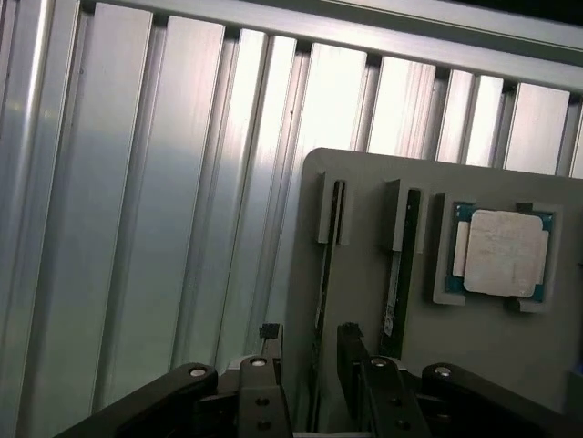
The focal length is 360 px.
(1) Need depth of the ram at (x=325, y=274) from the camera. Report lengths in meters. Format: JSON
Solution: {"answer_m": 0.179}
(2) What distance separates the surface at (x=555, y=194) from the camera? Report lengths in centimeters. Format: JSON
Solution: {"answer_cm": 19.7}
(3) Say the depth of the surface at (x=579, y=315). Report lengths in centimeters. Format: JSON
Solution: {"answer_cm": 19.7}
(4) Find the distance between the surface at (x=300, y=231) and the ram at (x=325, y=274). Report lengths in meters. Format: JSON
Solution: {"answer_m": 0.029}
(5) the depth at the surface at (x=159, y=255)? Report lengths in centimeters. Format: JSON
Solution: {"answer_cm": 19.6}
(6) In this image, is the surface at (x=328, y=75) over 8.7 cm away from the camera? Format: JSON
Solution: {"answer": true}
